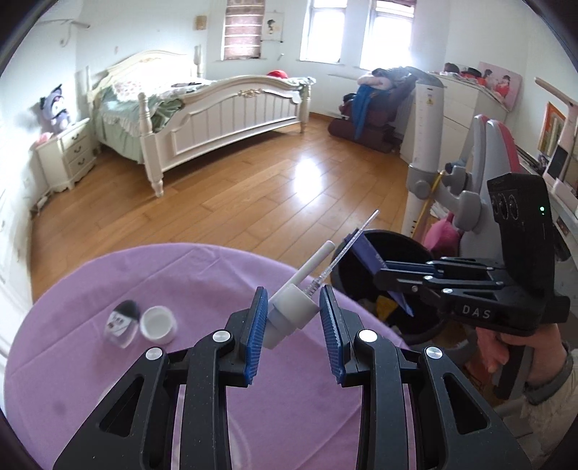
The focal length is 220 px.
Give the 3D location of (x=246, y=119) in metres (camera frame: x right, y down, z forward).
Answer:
(-0.371, -1.030, 1.656)

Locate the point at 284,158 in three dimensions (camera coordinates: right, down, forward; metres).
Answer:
(-0.053, -0.701, 1.804)

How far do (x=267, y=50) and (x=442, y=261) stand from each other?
4.122 metres

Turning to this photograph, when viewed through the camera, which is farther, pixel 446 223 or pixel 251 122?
pixel 251 122

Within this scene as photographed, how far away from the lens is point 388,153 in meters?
2.269

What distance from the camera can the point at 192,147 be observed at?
1361 millimetres

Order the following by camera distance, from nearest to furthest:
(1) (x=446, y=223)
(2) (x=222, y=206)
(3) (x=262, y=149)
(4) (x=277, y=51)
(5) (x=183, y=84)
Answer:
(1) (x=446, y=223) → (2) (x=222, y=206) → (3) (x=262, y=149) → (5) (x=183, y=84) → (4) (x=277, y=51)

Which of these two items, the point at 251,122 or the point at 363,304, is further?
the point at 251,122

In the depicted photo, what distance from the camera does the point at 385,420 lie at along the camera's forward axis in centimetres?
4.2

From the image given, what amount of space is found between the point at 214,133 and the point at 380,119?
1757mm

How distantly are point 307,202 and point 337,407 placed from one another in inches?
49.10

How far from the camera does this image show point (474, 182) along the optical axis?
1.518 feet

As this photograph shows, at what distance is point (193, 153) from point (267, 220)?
792 millimetres

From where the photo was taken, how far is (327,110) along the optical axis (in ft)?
9.663

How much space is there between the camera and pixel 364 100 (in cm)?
193.6

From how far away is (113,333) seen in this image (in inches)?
6.17

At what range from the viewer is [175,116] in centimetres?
111.0
